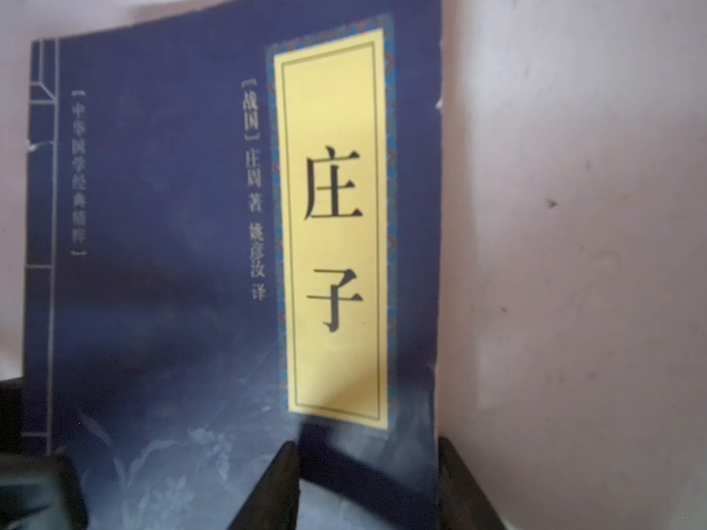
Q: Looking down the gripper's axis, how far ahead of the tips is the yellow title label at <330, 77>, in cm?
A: About 3.7 cm
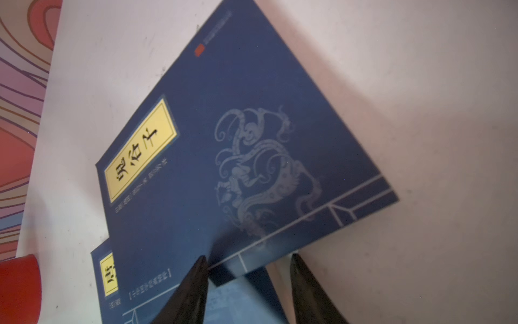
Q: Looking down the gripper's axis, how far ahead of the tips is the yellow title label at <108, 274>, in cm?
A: About 4.0 cm
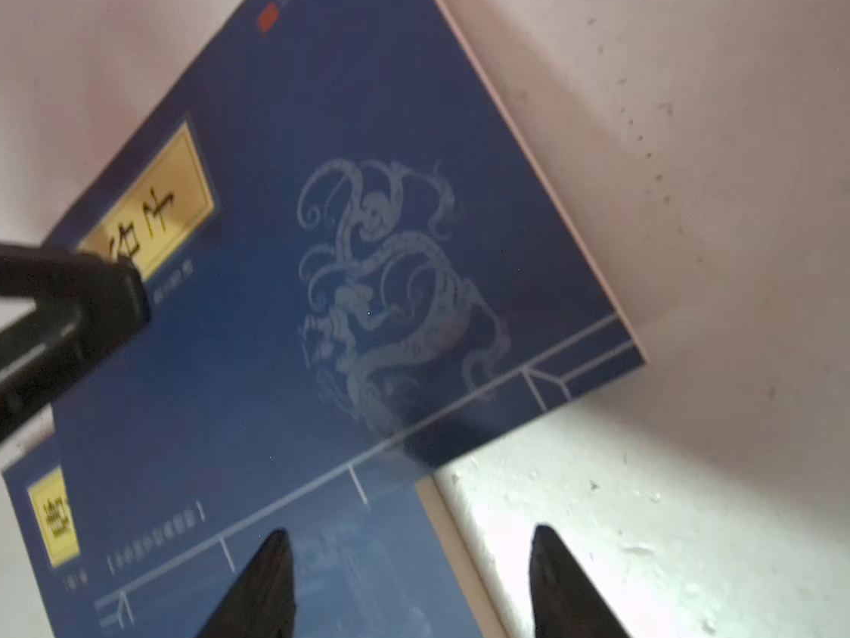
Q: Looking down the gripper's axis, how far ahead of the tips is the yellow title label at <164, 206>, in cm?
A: About 9.8 cm
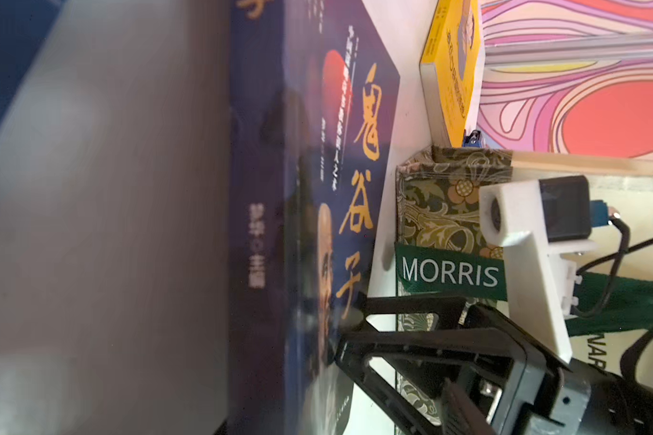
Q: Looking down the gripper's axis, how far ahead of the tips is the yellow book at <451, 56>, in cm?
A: About 30.7 cm
